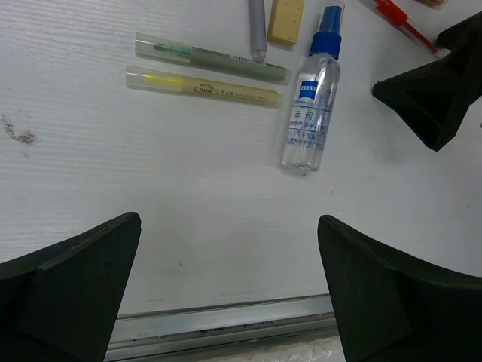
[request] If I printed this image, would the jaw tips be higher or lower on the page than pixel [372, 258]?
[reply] Higher.
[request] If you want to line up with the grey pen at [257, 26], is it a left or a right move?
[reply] Right.
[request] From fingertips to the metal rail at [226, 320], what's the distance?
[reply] About 16.3cm.
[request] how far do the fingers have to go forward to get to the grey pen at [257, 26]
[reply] About 15.0cm.
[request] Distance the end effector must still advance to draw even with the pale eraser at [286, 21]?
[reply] About 15.4cm.
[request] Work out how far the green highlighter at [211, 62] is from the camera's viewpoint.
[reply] About 21.5cm.
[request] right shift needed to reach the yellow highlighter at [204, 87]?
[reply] No.
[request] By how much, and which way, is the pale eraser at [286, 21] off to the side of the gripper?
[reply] Right by 4.1cm.
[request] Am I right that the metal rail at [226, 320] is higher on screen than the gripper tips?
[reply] No.
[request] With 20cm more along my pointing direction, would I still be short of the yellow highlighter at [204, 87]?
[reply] No.
